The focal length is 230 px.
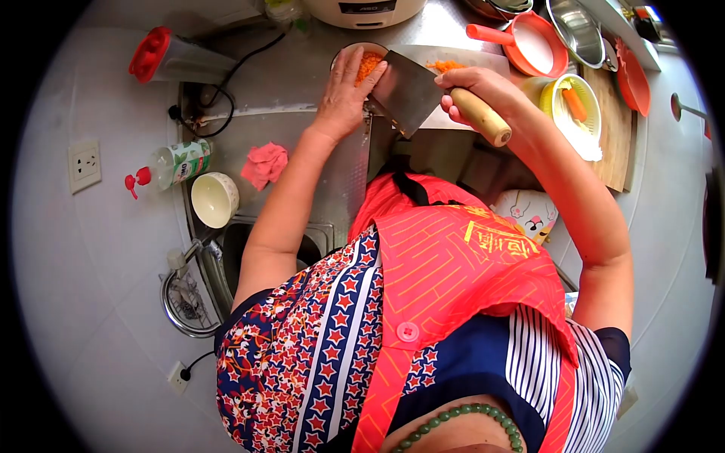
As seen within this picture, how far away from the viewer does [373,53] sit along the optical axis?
0.372 metres

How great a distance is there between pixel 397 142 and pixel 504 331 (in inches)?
46.36

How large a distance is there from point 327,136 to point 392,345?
11.77 inches

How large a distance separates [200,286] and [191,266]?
0.310 ft

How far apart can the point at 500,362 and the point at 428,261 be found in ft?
0.359

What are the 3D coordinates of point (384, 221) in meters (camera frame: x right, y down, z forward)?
(0.016, -0.004, 0.238)

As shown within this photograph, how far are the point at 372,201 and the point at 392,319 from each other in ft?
1.262

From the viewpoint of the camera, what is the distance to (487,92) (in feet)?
0.606

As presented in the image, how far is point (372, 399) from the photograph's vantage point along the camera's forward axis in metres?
0.118

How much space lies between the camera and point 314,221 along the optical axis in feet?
1.929

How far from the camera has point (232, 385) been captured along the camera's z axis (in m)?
0.130

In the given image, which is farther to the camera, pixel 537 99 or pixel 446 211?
pixel 537 99

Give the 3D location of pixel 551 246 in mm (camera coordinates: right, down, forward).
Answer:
(916, 106, 896)

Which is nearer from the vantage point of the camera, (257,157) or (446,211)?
(446,211)

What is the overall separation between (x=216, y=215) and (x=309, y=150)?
1.177ft

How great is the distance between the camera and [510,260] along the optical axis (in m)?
0.205

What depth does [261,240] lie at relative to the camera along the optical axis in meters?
0.316

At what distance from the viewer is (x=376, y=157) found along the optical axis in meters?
1.272

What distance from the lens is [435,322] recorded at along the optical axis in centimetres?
16.4

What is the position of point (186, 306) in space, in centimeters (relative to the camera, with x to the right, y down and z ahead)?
(-49.6, 22.1, 46.3)
